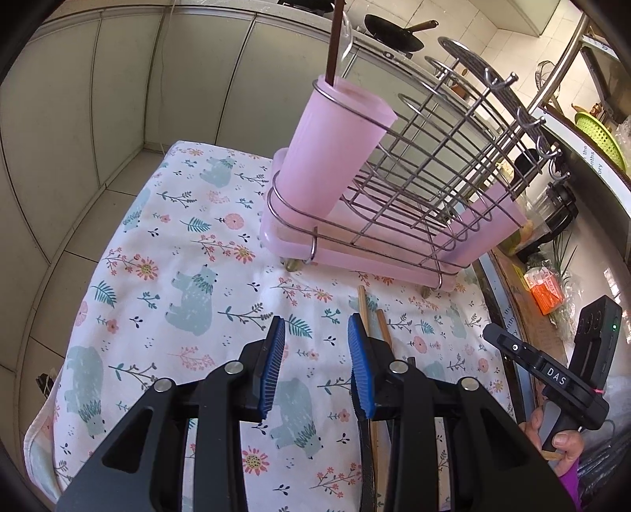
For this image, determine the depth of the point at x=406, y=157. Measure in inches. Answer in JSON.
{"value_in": 38.8}

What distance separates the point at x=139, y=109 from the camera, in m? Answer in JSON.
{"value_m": 0.659}

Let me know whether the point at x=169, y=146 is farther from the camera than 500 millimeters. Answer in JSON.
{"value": true}

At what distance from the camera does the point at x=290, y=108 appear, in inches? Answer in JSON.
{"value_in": 32.0}

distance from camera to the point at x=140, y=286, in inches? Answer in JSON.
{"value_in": 6.3}

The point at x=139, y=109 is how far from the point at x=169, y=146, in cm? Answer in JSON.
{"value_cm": 25.4}

